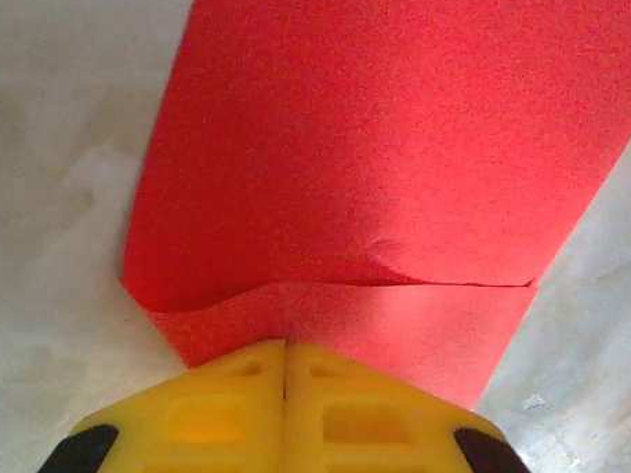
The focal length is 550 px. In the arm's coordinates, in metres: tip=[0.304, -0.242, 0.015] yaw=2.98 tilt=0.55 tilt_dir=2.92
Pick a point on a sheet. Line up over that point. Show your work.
Sheet: pixel (401, 84)
Spot straight below the gripper: (280, 363)
Gap right in the picture ≈ 0.019 m
Gap up in the picture ≈ 0.048 m
Picture right, in the arm's axes = (cos(yaw), sin(yaw)) = (cos(2.98), sin(2.98)) = (-0.987, 0.161)
Picture up, in the arm's axes = (-sin(yaw), cos(yaw)) = (-0.161, -0.987)
Move = gap right · picture right + gap up · picture up = 0.019 · (-0.987, 0.161) + 0.048 · (-0.161, -0.987) = (-0.026, -0.044) m
New position = tip + move = (0.304, -0.242) + (-0.026, -0.044) = (0.278, -0.286) m
Length of the move = √((-0.026)² + (-0.044)²) = 0.051 m
Lined up before the move (within 0.02 m)? 0.051 ≥ 0.02, so no
